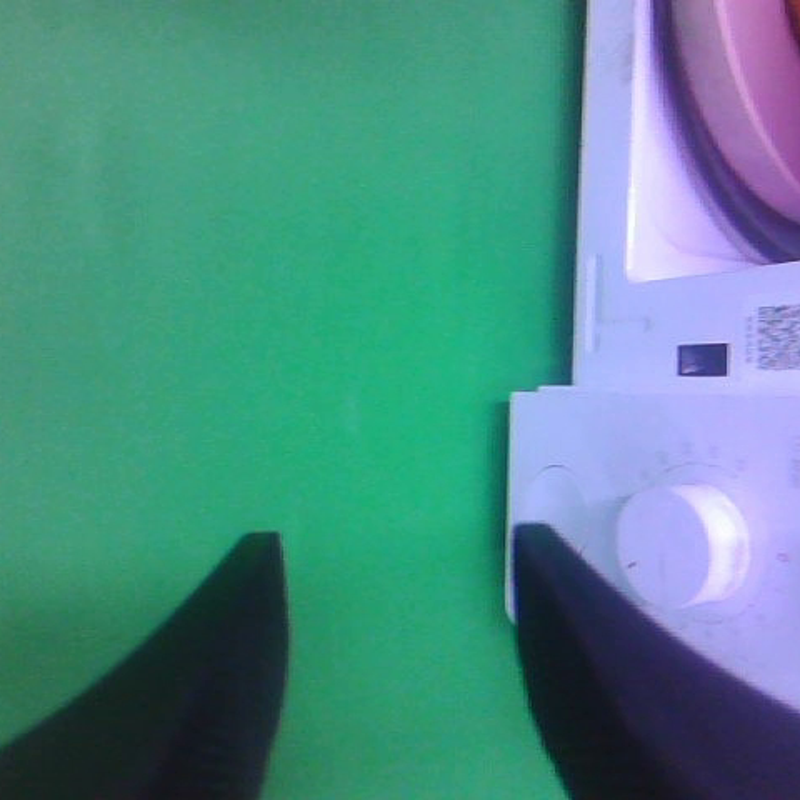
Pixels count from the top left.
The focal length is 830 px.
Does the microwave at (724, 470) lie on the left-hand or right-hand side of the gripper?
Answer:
right
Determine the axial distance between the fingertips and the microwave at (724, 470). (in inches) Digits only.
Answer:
4.9
